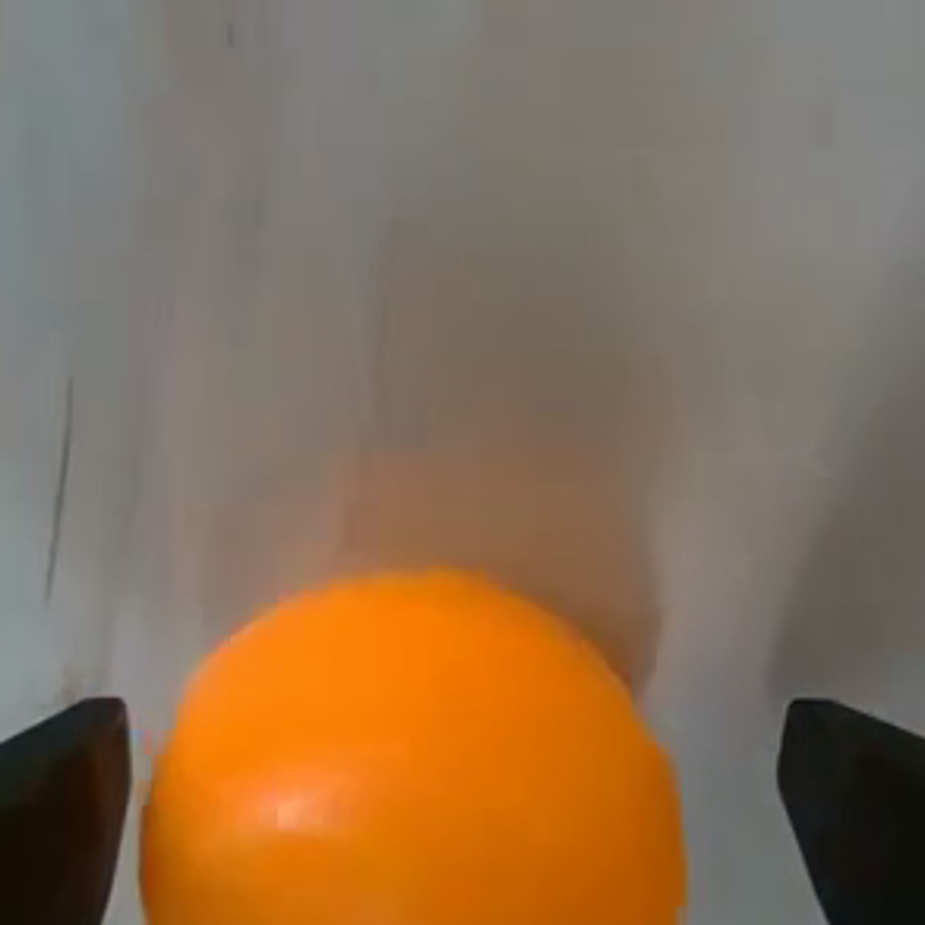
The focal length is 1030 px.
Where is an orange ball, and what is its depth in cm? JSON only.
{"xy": [411, 841], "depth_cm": 8.4}
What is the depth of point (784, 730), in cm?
11.0
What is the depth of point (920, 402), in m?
0.099
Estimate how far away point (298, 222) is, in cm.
9.9
